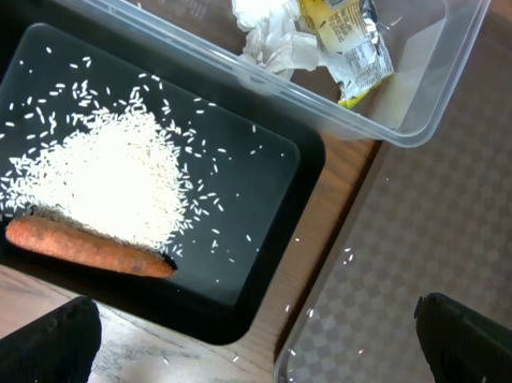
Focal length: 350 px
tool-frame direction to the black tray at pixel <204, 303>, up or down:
down
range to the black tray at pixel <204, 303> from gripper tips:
0.223 metres
